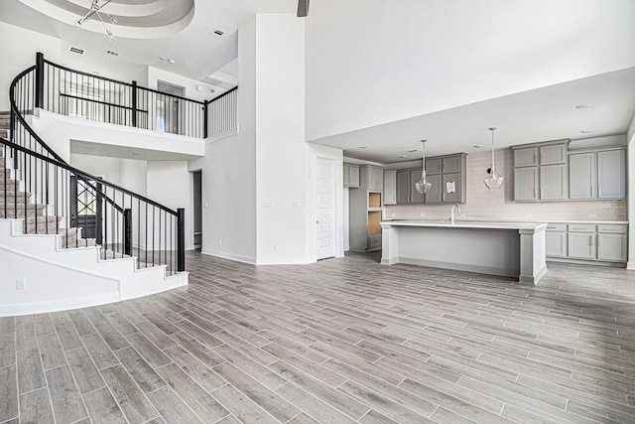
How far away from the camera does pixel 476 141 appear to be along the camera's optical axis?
6711 millimetres

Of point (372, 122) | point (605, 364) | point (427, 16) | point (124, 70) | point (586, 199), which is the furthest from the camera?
point (124, 70)

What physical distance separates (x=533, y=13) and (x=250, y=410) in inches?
194

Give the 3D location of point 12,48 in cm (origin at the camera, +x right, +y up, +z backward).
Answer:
(-665, 357, -666)

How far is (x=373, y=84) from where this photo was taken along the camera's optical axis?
17.0ft

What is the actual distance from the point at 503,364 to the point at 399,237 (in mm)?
4318

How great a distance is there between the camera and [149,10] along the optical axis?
690 centimetres

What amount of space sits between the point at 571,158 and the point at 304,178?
5.81m

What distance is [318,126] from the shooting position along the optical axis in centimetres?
615

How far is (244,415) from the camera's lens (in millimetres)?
1725

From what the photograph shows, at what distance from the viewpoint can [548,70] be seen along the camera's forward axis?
355cm

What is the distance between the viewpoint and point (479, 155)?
8156mm

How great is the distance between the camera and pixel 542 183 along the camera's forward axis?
6.96 m

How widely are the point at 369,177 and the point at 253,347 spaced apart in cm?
662

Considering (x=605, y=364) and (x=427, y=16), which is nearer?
(x=605, y=364)

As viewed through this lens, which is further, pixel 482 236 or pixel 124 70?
pixel 124 70

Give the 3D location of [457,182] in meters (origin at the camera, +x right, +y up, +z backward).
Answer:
(3.76, 0.80, -8.18)

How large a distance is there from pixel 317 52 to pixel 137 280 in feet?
17.1

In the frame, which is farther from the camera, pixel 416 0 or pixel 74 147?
pixel 74 147

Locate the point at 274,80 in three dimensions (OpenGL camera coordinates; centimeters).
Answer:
(-91, 277, -646)

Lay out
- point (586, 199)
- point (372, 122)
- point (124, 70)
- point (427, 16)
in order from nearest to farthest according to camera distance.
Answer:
point (427, 16)
point (372, 122)
point (586, 199)
point (124, 70)

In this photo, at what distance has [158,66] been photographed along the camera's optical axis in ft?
28.3

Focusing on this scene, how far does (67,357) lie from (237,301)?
1.75m
